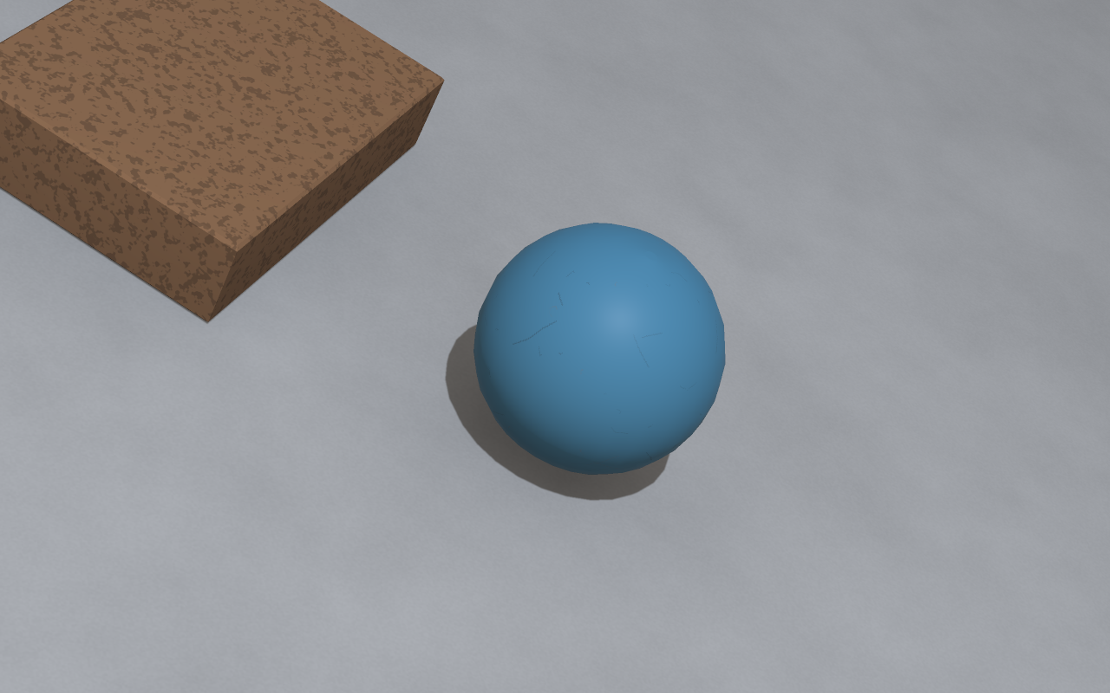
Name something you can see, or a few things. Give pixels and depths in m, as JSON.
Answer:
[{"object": "ball", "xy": [599, 348], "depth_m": 0.493}]

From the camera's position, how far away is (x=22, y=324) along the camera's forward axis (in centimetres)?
49.5

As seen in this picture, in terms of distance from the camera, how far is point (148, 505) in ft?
1.544

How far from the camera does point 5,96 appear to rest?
513 mm

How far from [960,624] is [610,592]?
0.307ft

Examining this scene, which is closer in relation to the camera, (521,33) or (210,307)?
(210,307)

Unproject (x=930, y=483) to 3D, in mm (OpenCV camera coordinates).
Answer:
(95, 35, 584)

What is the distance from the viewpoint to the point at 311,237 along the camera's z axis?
0.558 meters

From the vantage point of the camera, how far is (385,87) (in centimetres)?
57.7

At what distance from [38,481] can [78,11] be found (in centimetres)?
13.7

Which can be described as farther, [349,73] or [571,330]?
[349,73]

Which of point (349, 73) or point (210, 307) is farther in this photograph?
point (349, 73)

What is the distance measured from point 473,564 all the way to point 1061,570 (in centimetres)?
16.7

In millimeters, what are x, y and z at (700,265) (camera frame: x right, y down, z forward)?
(39, -22, 616)

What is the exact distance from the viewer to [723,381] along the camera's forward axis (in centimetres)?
58.2

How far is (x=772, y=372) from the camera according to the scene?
1.945 feet

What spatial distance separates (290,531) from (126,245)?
82 mm

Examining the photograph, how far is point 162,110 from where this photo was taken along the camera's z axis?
533mm
